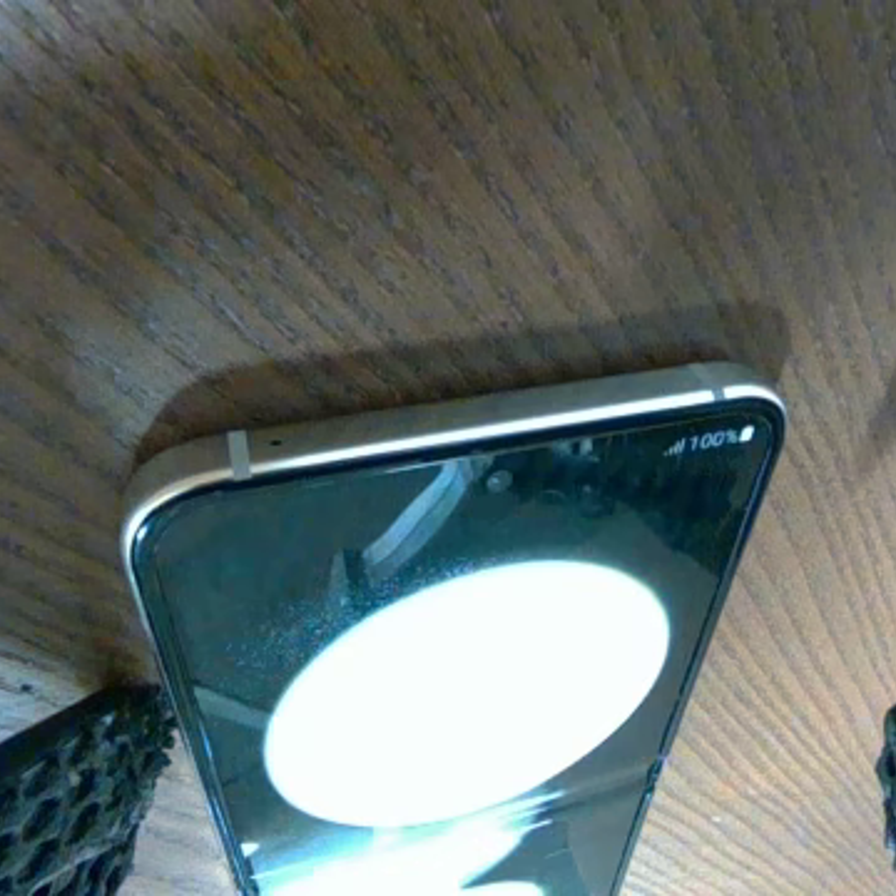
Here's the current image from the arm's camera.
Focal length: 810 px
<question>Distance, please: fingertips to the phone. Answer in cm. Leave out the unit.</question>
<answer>2.3</answer>
